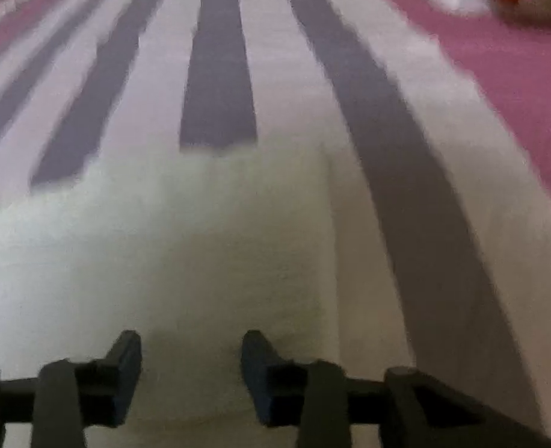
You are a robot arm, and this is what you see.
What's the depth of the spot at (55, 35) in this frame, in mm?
496 mm

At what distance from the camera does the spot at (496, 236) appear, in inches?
8.0 in

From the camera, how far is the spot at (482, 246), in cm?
20.0 cm

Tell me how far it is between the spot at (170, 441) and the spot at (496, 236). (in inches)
6.9 in

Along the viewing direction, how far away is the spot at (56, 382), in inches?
3.1 in

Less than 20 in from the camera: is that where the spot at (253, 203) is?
yes

